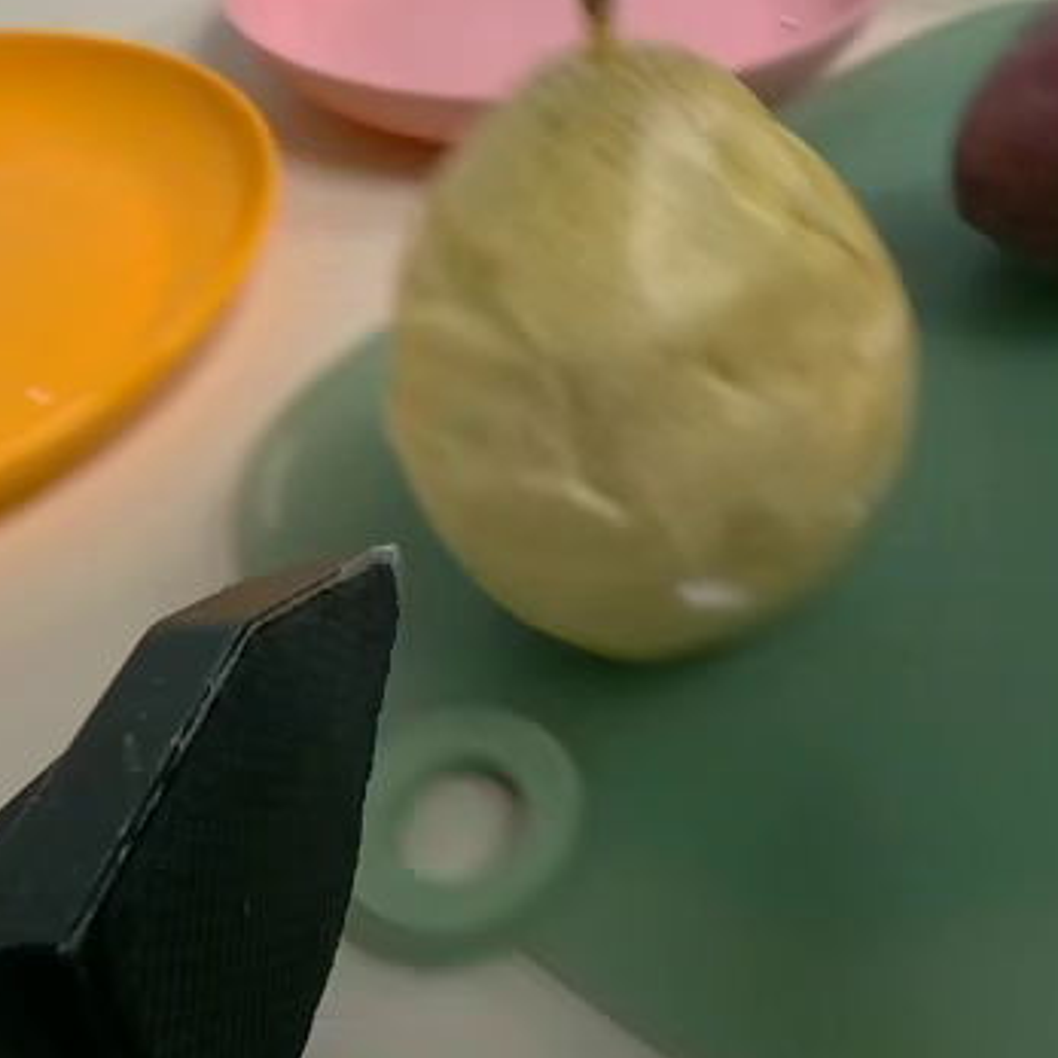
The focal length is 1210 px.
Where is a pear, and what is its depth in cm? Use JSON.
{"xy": [650, 358], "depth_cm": 13.9}
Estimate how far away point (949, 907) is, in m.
0.157
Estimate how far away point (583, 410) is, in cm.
14.0
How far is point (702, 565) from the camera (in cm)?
15.2
